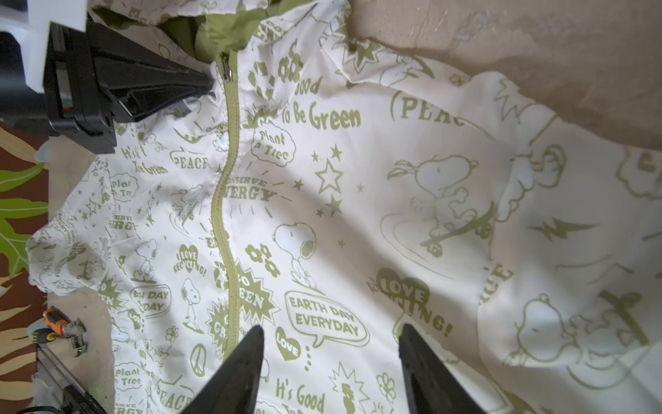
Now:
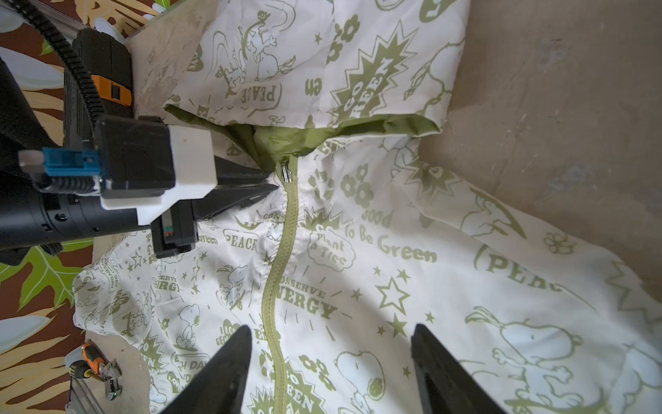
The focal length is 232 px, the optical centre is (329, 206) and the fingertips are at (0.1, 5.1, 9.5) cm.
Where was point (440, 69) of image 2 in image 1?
out of view
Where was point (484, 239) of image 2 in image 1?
[398, 86]
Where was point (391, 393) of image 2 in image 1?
[321, 253]
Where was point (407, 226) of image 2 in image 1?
[334, 90]
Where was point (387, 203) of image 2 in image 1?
[315, 70]
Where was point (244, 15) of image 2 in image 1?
out of view
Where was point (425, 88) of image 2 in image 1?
out of view
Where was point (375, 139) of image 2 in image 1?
[304, 10]
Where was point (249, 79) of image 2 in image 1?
out of view
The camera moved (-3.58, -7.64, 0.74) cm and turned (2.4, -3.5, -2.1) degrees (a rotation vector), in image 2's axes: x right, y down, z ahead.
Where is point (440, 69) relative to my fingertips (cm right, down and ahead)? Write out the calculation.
Same point in image 1: out of view, so can't triangulate
Depth ≈ 12.4 cm
Right of the camera ≈ 6.0 cm
Down from the camera ≈ -6.8 cm
From the fingertips = (right, down, depth) - fingertips = (6.0, -6.8, 12.4) - (0.1, 5.1, 9.5) = (5.9, -11.9, 2.9) cm
Would the fingertips close on that exact spot? no
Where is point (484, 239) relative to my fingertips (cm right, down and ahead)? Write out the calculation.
Same point in image 1: (398, 86)
Lens distortion: small
With the camera's turn undone = (398, 86) rotated by (-2.4, 3.5, 2.1) degrees = (416, 99)
Shift in y = 99 - 239 = -140 px
Pixels from centre = 99 - 206 = -107 px
Depth = (focal length × move down - pixels from centre × move ahead) / shift = (232 × (-7.64) - (-107) × 0.74) / (-140) = (-1772.48 - (-79.18)) / (-140) = -1693.3 / (-140) = 12.1 cm
Right of the camera = (x - centre x) × depth / focal length = (484 - 329) × 12.1 / 232 = 8.1 cm
Down from the camera = (y - centre y) × depth / focal length = (239 - 206) × 12.1 / 232 = 1.7 cm
From the fingertips = (right, down, depth) - fingertips = (8.1, 1.7, 12.1) - (0.1, 5.1, 9.5) = (8.0, -3.4, 2.6) cm
Would the fingertips close on that exact spot? no
